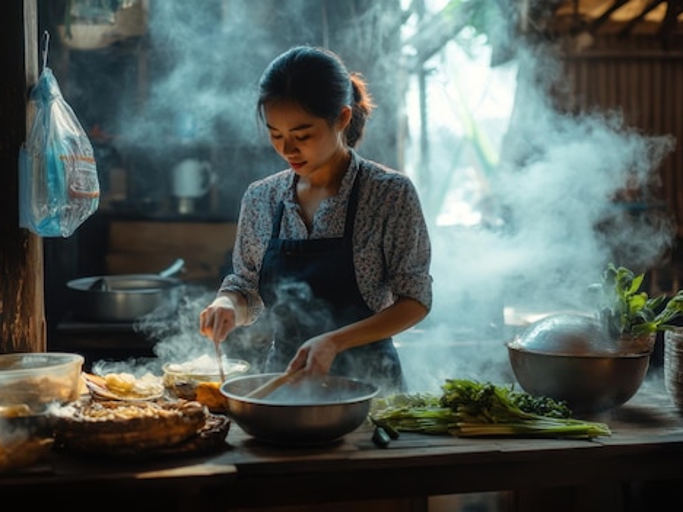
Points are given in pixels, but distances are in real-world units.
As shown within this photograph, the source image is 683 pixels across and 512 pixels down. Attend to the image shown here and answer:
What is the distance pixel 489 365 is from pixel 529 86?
3.57m

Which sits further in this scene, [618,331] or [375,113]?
[375,113]

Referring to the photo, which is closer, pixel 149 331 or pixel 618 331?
pixel 618 331

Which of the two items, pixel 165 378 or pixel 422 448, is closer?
pixel 422 448

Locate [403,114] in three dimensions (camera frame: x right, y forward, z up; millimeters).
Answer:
(514, 6449, 1176)

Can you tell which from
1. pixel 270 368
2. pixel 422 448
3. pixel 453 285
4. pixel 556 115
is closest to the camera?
pixel 422 448

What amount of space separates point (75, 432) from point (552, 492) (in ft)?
5.58

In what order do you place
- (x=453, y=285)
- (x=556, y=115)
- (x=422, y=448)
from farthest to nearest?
(x=556, y=115)
(x=453, y=285)
(x=422, y=448)

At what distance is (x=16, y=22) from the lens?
10.0 feet

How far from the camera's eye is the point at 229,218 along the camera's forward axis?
21.0 feet

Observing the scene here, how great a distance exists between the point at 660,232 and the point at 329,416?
6.63 m

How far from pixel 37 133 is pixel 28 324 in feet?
2.56

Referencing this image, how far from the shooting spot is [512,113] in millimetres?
7594

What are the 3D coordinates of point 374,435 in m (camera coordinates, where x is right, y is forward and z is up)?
(0.10, 2.48, -0.57)

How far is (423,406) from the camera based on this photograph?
9.16 ft

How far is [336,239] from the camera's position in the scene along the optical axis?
10.4 ft

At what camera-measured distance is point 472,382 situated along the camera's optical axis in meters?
2.77

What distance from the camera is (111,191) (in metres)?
6.36

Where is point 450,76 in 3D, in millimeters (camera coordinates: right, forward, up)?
(1074, 7695, 1776)

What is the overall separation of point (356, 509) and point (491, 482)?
0.46 meters

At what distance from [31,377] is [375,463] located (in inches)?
46.4

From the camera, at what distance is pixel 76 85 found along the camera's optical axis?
618 cm

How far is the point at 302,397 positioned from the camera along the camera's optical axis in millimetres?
2689
